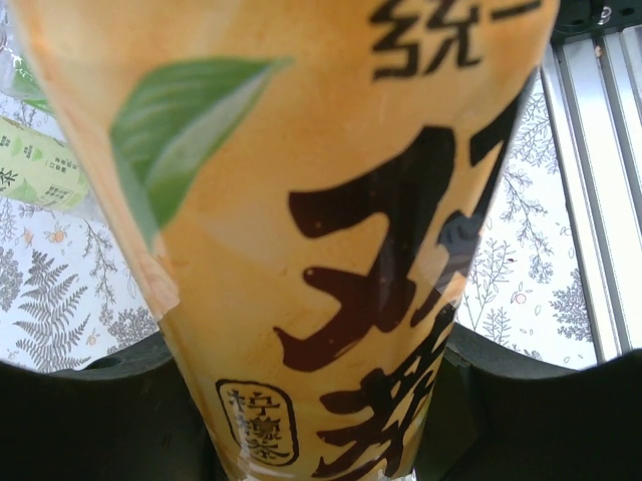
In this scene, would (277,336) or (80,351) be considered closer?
(277,336)

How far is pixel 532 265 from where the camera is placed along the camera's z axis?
30.7cm

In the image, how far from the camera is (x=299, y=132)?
0.044 meters

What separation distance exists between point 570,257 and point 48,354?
50.2cm

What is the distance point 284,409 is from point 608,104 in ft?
1.205

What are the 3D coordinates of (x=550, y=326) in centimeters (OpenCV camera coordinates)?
(17.8, 6.5, 29.7)

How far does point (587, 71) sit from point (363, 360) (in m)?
0.369

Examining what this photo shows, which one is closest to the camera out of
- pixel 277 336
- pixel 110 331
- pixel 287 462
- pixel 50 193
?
pixel 277 336

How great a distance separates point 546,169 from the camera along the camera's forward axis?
0.316m

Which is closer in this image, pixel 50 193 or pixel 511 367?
pixel 511 367

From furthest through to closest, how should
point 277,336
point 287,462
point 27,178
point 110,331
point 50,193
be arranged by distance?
1. point 110,331
2. point 50,193
3. point 27,178
4. point 287,462
5. point 277,336

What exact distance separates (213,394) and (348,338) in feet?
0.098

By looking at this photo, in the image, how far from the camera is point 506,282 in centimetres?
31.0

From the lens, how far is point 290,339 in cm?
6.0

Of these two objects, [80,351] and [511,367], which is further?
[80,351]

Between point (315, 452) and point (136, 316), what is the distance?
0.362 m

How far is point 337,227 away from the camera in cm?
5.1

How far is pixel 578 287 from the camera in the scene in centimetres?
29.6

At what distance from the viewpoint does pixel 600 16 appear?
31.3 centimetres

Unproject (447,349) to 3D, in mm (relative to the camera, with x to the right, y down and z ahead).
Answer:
(28, 23, 84)

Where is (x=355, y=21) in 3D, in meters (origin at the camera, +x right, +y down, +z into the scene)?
(0.004, -0.022, 0.039)

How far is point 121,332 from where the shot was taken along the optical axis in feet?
1.283

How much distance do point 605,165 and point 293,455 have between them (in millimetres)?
339
